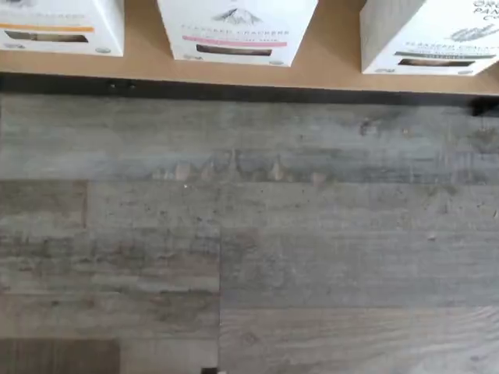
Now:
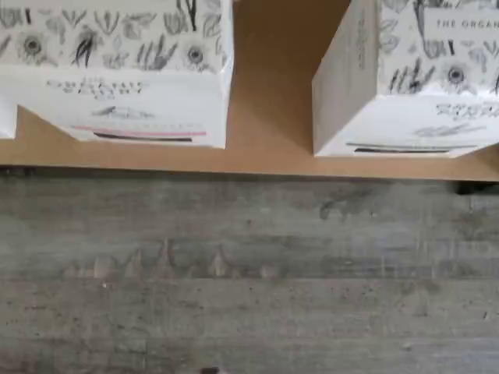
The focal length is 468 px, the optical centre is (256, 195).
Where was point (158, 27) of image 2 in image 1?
out of view
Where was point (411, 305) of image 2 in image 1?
[434, 205]
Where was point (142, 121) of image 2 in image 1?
[246, 27]
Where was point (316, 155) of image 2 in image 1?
[363, 72]
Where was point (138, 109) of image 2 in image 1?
[251, 12]
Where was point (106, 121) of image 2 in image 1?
[218, 28]
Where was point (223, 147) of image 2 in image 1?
[289, 65]
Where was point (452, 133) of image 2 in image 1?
[480, 36]
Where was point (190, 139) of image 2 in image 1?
[270, 52]
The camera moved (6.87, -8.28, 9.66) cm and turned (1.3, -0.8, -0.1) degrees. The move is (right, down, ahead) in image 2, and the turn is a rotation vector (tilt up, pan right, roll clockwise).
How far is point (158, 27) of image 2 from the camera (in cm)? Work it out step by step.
In image 1: out of view, so can't triangulate
Depth by eye ≈ 20.9 cm
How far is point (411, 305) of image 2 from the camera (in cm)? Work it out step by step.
In image 1: (434, 205)
Lens distortion: small
Without the rotation = (434, 205) rotated by (-1.3, 0.8, 0.1) degrees = (442, 216)
Shift in y = 216 - 305 = -89 px
Pixels from centre = 216 - 195 = 21 px
Depth = (focal length * move down - pixels from centre * move ahead) / shift = (468 * (-8.28) - 21 * 9.66) / (-89) = (-3875.04 - 202.86) / (-89) = -4077.9 / (-89) = 45.8 cm
